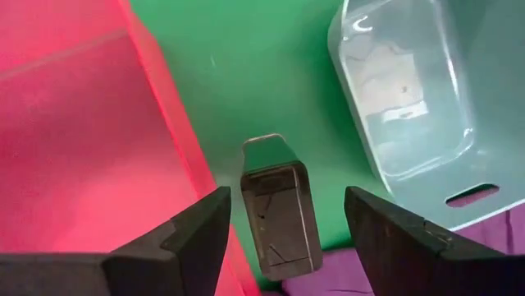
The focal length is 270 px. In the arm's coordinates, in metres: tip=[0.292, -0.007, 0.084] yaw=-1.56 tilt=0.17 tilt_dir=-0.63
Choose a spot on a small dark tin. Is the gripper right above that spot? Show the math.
Small dark tin: at (279, 217)
Spot straight below the gripper: (286, 191)
Error right in the image ≈ -0.003 m
Error up in the image ≈ -0.012 m
Image right, in the arm's axes = (cos(yaw), sin(yaw)) = (cos(-1.56), sin(-1.56)) = (0.011, -1.000)
Image up, in the arm's axes = (-sin(yaw), cos(yaw)) = (1.000, 0.011)
Move = error right × image right + error up × image up = -0.003 × (0.011, -1.000) + (-0.012) × (1.000, 0.011) = (-0.012, 0.003) m
New position = tip + move = (0.292, -0.007) + (-0.012, 0.003) = (0.280, -0.004) m
Length of the move = √((-0.012)² + 0.003²) = 0.012 m
Lined up (within 0.02 m)? 0.012 < 0.02, so yes
